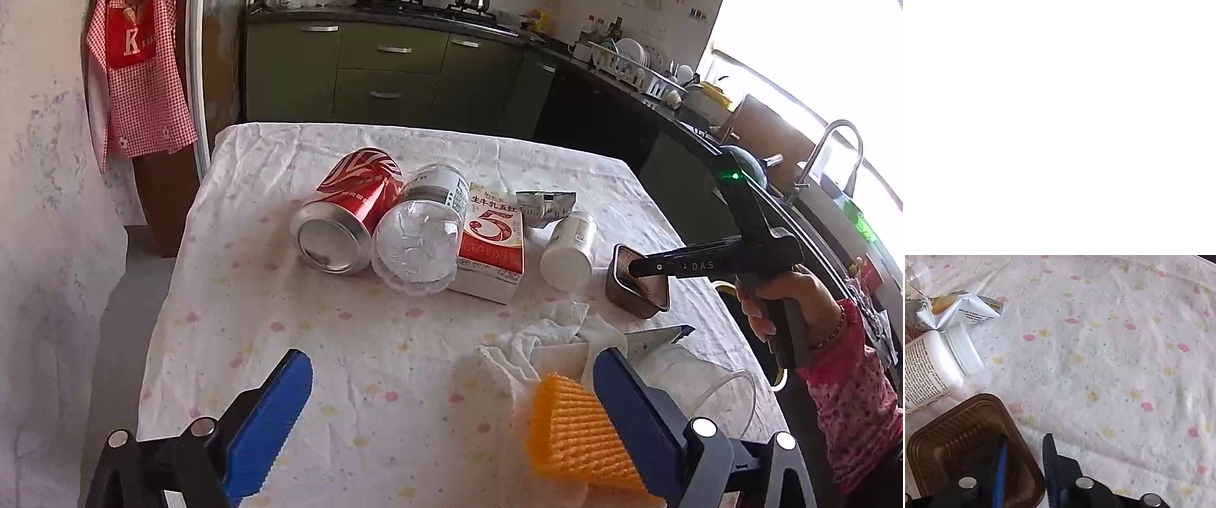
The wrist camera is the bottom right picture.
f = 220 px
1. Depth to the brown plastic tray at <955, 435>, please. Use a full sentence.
The estimated depth of the brown plastic tray at <955, 435> from the camera is 129 mm.
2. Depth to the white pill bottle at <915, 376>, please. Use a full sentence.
The estimated depth of the white pill bottle at <915, 376> from the camera is 116 mm.
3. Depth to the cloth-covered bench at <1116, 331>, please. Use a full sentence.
The estimated depth of the cloth-covered bench at <1116, 331> from the camera is 175 mm.
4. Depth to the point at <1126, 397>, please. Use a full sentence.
The estimated depth of the point at <1126, 397> from the camera is 150 mm.
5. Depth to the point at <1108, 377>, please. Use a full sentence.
The estimated depth of the point at <1108, 377> from the camera is 157 mm.
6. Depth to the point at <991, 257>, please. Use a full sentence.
The estimated depth of the point at <991, 257> from the camera is 228 mm.
